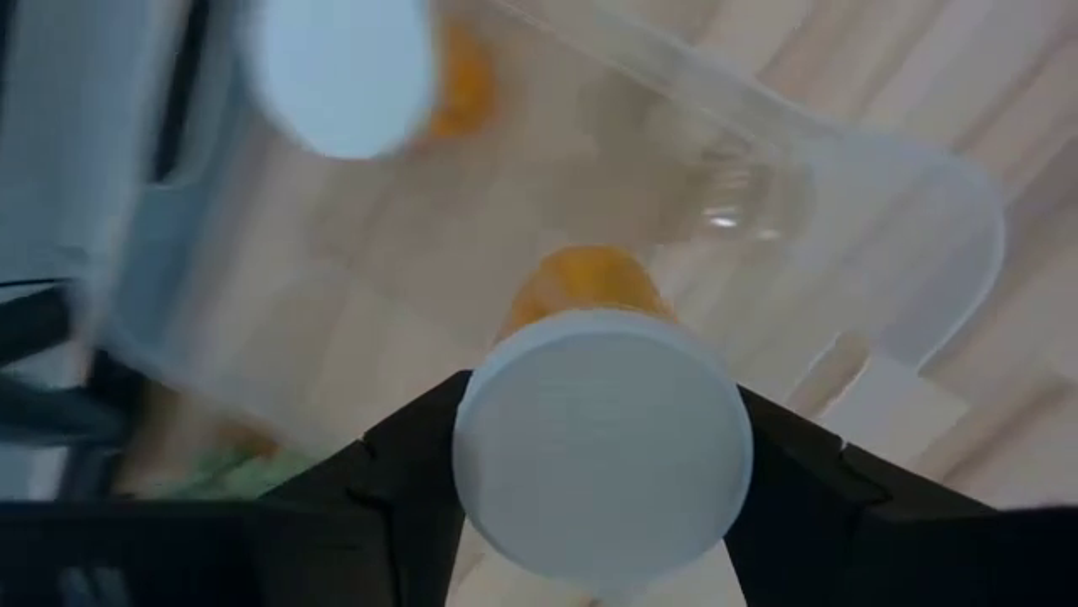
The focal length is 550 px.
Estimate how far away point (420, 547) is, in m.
0.071
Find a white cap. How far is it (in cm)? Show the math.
Location: (603, 435)
Edges: (453, 451), (750, 451)
Size in the image = 750 - 453 = 297 px
Physical size ~ 4.2 cm
Distance = focal length * physical size / size in the image = 550 * 4.2 / 297 = 7.8 cm
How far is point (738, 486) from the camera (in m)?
0.078
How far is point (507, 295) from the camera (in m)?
0.213
